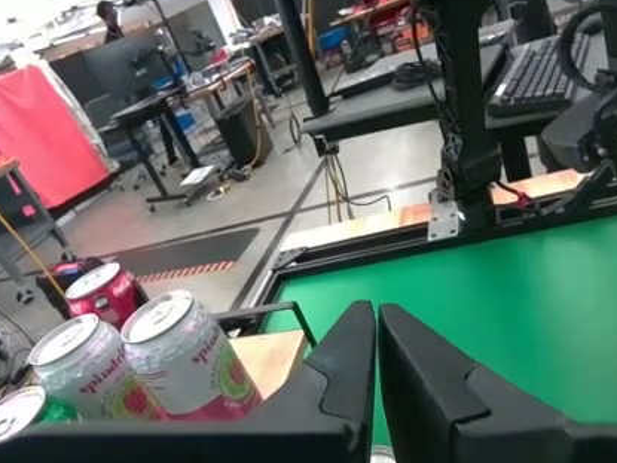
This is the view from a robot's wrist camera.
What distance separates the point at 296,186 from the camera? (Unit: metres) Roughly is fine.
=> About 3.8 metres.
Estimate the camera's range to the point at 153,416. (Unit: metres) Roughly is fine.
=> About 0.4 metres.
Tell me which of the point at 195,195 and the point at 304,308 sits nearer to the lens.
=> The point at 304,308.
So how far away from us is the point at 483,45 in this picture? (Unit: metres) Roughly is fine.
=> About 1.2 metres.
